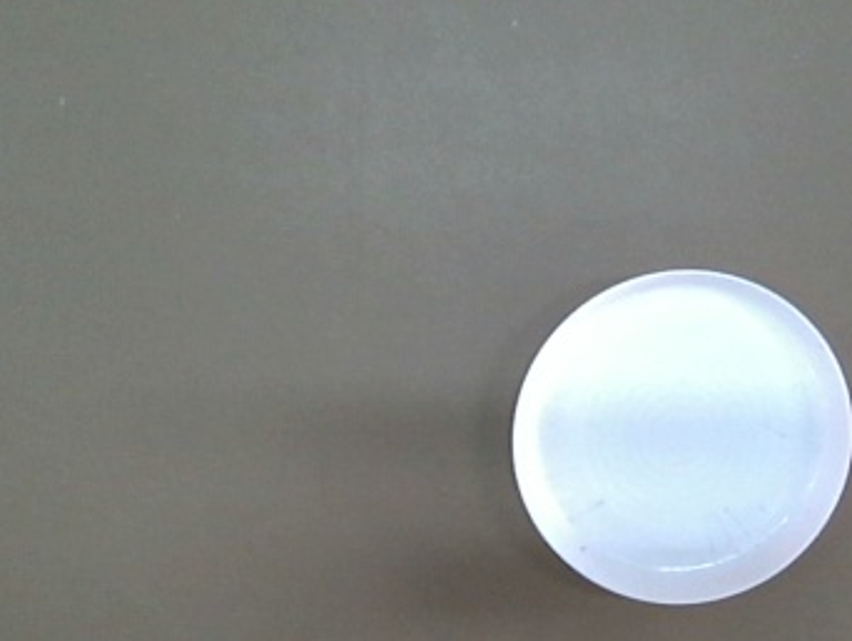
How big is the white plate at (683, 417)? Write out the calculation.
True size ≈ 18.4 cm
Opposite edges: (514, 436), (850, 436)
Size in the image = 850 − 514 = 336 px
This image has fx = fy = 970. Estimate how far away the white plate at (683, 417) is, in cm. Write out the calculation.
Distance = focal length × true size / size in the image = 970 × 18.4 / 336 = 53.1 cm
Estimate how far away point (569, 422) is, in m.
0.54
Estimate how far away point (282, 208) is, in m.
0.52
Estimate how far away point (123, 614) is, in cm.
56.4
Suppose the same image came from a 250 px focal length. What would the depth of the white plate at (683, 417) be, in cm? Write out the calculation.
Distance = focal length × true size / size in the image = 250 × 18.4 / 336 = 13.7 cm
